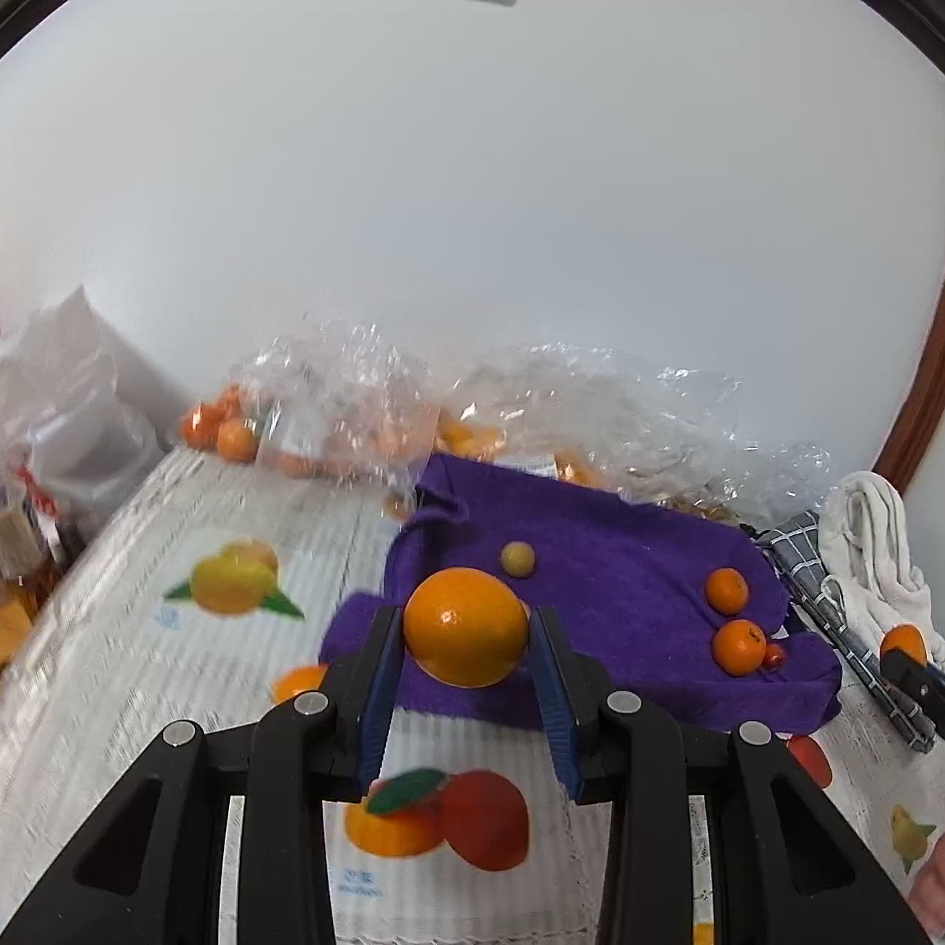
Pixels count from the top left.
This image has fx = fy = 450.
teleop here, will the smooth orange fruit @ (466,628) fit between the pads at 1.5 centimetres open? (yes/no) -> no
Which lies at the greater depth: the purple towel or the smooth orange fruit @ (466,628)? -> the purple towel
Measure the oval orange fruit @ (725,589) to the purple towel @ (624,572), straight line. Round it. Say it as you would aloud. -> nine centimetres
